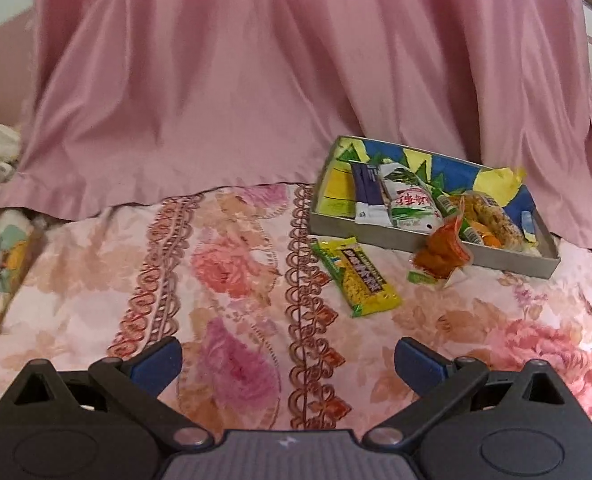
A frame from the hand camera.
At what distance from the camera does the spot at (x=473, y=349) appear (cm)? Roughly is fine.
Its depth is about 28 centimeters.

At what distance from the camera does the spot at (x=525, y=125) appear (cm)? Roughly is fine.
Its depth is about 50 centimeters.

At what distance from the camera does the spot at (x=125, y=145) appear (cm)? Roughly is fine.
Its depth is about 48 centimeters.

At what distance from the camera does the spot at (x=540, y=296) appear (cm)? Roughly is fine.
Its depth is about 33 centimeters.

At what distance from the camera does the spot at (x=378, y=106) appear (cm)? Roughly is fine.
Its depth is about 53 centimeters.

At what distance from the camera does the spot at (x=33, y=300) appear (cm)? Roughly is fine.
Its depth is about 28 centimeters.

